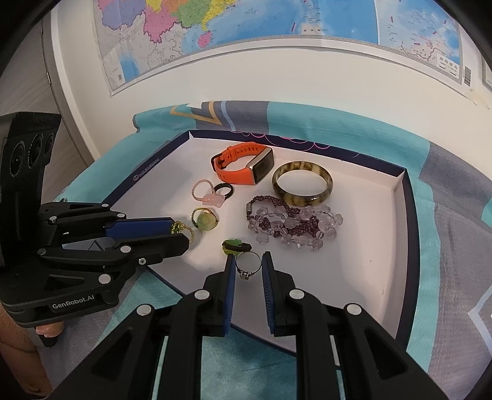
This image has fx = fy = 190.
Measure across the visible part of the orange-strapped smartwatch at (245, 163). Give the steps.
True size ≈ 6.6 cm
Opposite edges: (213, 169), (273, 159)
Apparent size = √((273 − 213)² + (169 − 159)²) = 61 px
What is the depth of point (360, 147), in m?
0.218
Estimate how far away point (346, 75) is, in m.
0.177
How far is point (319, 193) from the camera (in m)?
0.174
